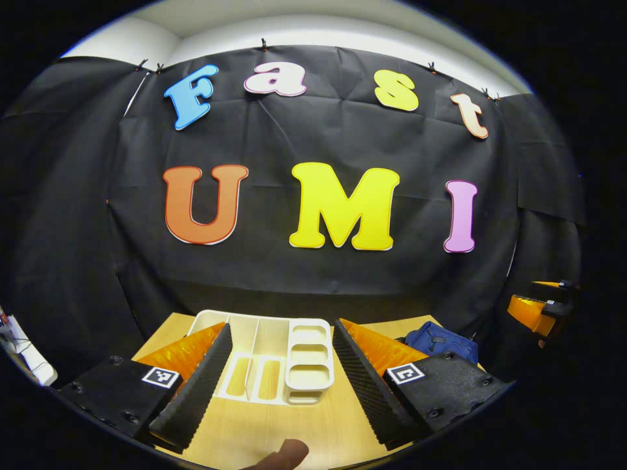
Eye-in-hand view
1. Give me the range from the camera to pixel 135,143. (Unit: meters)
Approx. 0.507 m
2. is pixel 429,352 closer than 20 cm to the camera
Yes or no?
No
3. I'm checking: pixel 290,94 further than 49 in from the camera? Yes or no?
No
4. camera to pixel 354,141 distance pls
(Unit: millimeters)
Approx. 551 mm
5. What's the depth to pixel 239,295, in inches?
Approx. 24.6 in
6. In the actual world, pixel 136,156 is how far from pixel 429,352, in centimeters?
Approx. 124.4 cm
